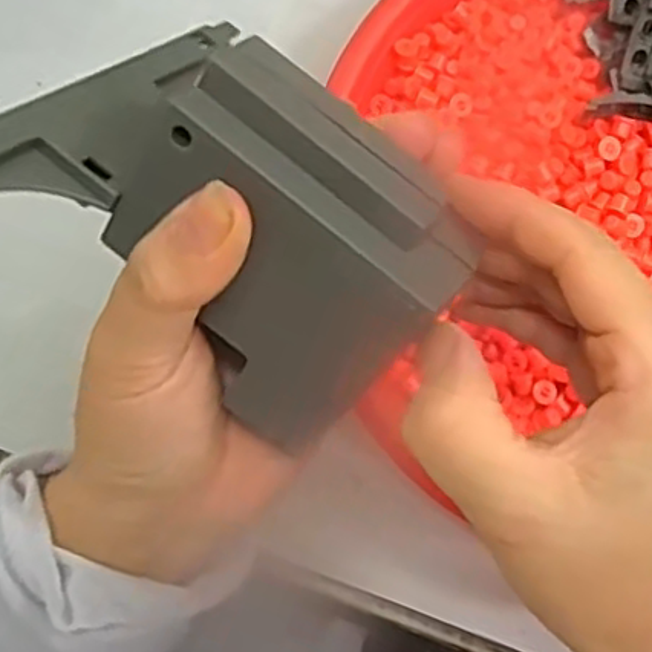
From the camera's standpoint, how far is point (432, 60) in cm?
33.7

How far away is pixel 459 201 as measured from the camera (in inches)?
8.39

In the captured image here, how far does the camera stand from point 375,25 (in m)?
0.330

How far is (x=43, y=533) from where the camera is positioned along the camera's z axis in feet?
0.870

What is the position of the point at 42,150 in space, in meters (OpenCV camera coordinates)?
(-0.064, -0.041, 0.216)

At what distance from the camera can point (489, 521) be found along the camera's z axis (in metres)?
0.187

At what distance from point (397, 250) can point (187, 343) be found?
0.060m

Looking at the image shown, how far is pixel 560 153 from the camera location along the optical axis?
12.55 inches

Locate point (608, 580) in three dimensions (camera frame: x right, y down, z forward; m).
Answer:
(0.061, 0.055, 0.189)

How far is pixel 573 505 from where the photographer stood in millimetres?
184

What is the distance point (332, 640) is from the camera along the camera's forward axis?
1.419 ft

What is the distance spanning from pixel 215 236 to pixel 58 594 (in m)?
0.117

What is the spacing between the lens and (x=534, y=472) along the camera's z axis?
184 mm

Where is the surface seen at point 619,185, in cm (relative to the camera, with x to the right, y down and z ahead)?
(10.8, -5.2, 31.1)
